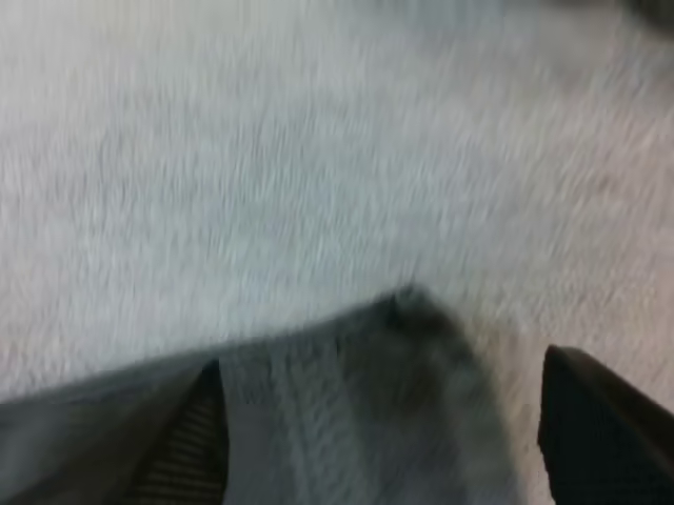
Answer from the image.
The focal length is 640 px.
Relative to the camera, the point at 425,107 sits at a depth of 22.0cm.
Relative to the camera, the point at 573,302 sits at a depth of 19.4cm.
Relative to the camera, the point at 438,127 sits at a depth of 21.7cm.
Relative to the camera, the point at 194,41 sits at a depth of 25.3cm.
